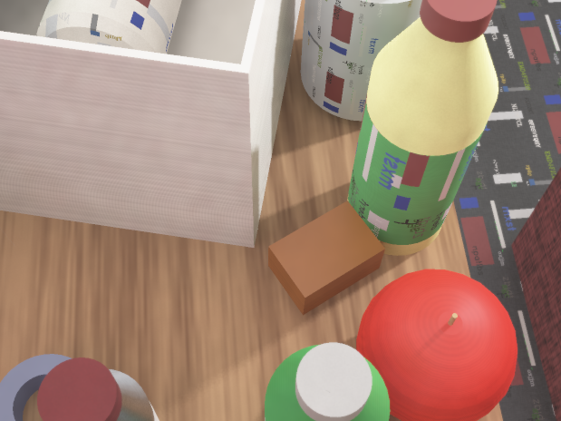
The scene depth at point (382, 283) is 47.1cm.
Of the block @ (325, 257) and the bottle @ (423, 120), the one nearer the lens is the bottle.
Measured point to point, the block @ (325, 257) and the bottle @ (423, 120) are 11.9cm apart.
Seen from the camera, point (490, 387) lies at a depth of 37.8cm.
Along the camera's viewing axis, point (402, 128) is 36.7cm out.
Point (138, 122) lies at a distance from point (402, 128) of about 12.6cm.
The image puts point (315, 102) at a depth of 52.4cm.
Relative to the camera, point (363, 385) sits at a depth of 31.0cm.
